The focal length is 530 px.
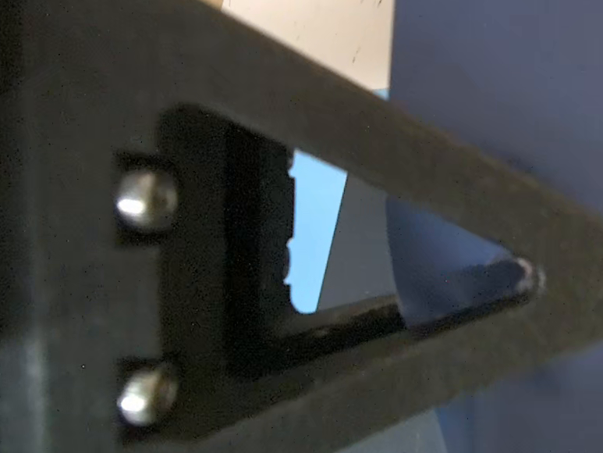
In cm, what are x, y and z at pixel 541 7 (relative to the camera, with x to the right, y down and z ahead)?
(4.1, -3.6, 8.4)

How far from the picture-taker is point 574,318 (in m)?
0.069

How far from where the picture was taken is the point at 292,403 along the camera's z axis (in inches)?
2.72

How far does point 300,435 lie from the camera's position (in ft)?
0.228

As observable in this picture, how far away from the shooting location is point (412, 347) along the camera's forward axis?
0.229 ft

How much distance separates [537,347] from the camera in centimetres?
6.9

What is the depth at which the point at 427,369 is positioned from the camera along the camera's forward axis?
0.070 metres

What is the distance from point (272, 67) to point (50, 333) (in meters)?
0.034

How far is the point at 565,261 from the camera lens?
68 mm

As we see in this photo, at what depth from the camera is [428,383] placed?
0.230ft

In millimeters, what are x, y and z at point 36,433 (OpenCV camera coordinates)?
(-25, 20, 65)

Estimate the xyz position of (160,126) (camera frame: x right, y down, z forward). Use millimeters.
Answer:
(-14, -10, 66)

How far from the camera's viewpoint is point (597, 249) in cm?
6.7
